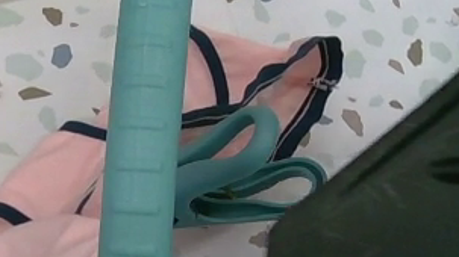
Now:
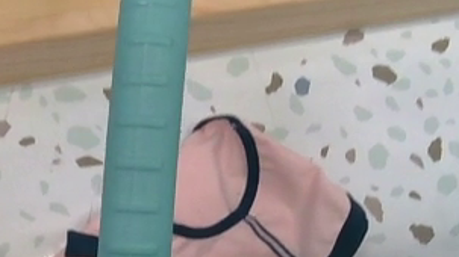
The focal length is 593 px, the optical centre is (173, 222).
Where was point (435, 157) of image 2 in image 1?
[415, 61]
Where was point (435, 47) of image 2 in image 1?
out of view
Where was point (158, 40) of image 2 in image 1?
moved
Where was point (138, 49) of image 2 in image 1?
moved
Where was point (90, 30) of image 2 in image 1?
out of view
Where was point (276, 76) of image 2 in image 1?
out of view
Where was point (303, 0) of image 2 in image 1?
out of view
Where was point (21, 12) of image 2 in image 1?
out of view
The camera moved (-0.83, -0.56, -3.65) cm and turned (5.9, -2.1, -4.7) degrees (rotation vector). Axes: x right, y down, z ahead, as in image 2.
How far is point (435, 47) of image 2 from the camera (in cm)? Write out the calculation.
Same point in image 1: out of view, so can't triangulate
Depth ≈ 47.3 cm
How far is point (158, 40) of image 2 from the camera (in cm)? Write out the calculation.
Same point in image 1: it moved, so can't triangulate
Depth ≈ 8.5 cm
